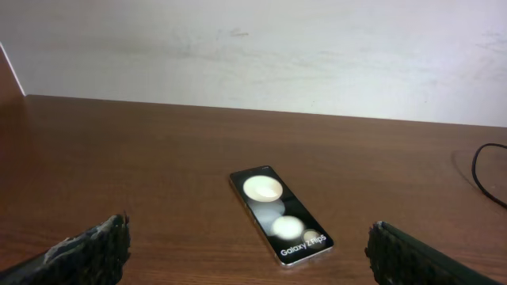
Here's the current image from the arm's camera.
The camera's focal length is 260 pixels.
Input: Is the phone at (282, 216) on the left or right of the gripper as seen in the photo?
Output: Right
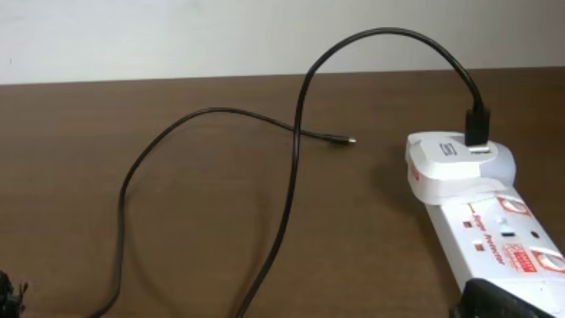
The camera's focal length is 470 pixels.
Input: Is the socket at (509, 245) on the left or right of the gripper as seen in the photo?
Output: Right
